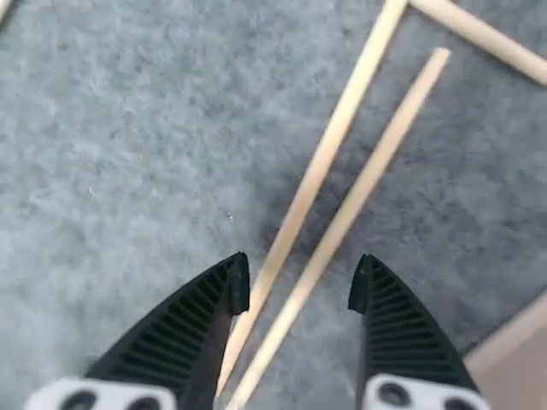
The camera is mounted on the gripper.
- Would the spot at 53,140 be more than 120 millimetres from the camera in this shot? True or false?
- True.
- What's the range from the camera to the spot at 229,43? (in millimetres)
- 151 millimetres.
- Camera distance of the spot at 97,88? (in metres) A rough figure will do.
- 0.16 metres.
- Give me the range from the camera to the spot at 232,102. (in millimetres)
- 158 millimetres.
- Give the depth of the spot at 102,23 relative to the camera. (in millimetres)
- 147 millimetres.
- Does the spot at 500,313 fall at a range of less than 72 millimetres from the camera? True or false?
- False.
